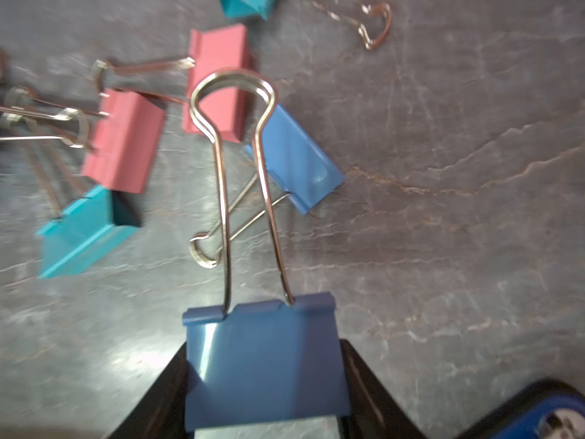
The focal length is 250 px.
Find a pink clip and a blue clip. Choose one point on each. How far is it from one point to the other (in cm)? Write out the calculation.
Pink clip: pixel (128, 131), depth ≈ 14.0 cm
Blue clip: pixel (98, 221), depth ≈ 14.1 cm
Difference across the image ≈ 5.1 cm
Depth difference = 14.1 - 14.0 = 0.1 cm
Total distance = √(difference across the image² + depth difference²) = √(5.1² + 0.1²) = 5.1 cm
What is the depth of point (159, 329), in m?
0.161
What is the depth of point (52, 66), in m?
0.160
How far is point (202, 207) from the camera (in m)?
0.156
